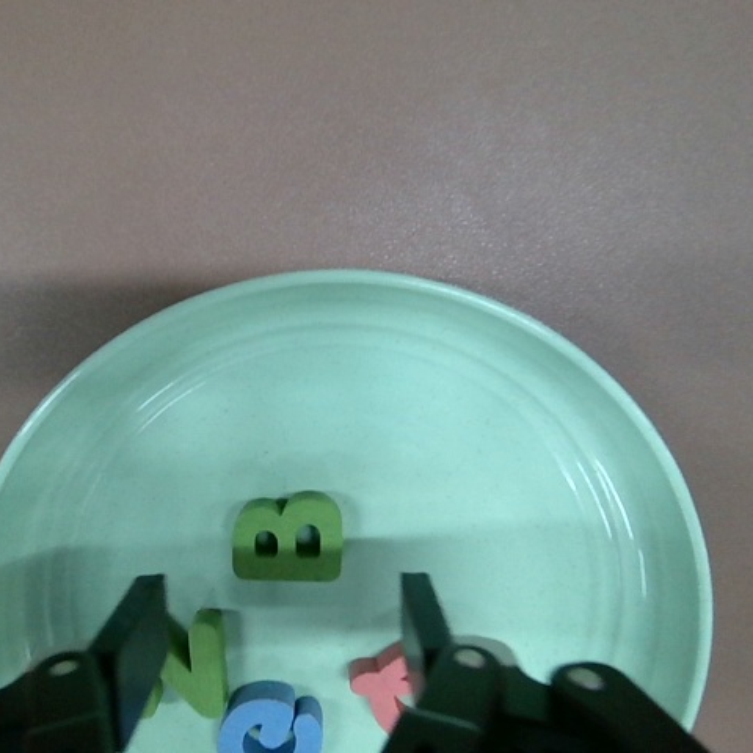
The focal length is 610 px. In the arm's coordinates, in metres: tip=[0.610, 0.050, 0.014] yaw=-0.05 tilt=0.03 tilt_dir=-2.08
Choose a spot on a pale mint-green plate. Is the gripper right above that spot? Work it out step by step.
Pale mint-green plate: pixel (334, 338)
Spot straight below the gripper: (283, 591)
Offset right in the image ≈ 0.016 m
Offset up in the image ≈ 0.070 m
Image right, in the arm's axes = (cos(yaw), sin(yaw)) = (cos(-0.05), sin(-0.05)) = (0.999, -0.050)
Image up, in the arm's axes = (-sin(yaw), cos(yaw)) = (0.050, 0.999)
Move = offset right · image right + offset up · image up = 0.016 · (0.999, -0.050) + 0.070 · (0.050, 0.999) = (0.019, 0.069) m
Goal = tip + move = (0.610, 0.050) + (0.019, 0.069) = (0.629, 0.119) m
Length of the move = √(0.019² + 0.069²) = 0.072 m
Lined up (within 0.02 m)? 0.072 ≥ 0.02, so no
